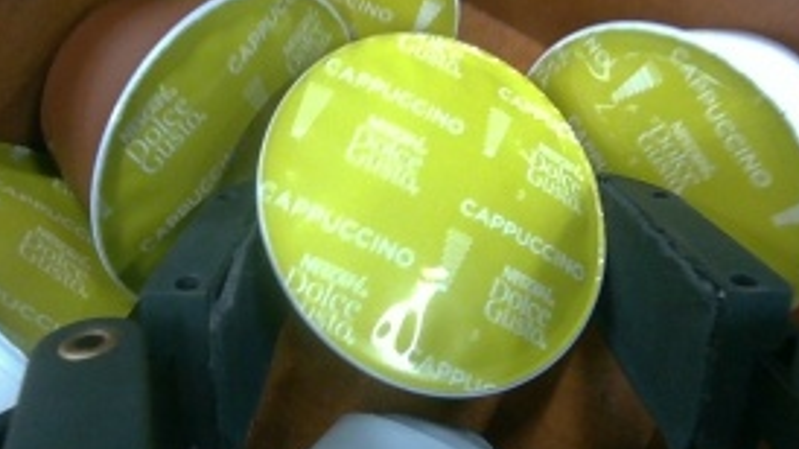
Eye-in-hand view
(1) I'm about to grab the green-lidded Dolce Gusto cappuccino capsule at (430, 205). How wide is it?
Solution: ~0.048 metres.
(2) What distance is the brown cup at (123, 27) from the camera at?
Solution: ~0.088 metres.
